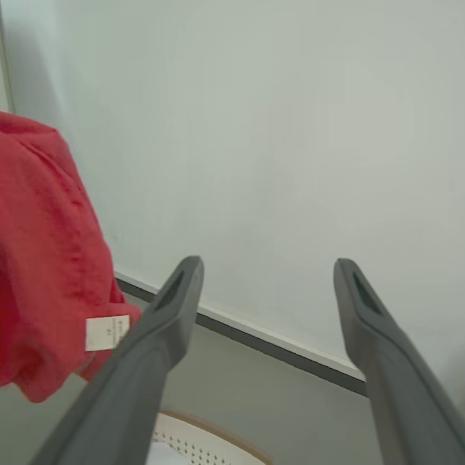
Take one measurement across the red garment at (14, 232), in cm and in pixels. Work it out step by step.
Physical size ≈ 18.2 cm
Edge pixels: (13, 115), (17, 384)
Apparent size = √((17 - 13)² + (384 - 115)²) = 269 px
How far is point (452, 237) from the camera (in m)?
0.529
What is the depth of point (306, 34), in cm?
53.0
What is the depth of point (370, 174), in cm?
55.8
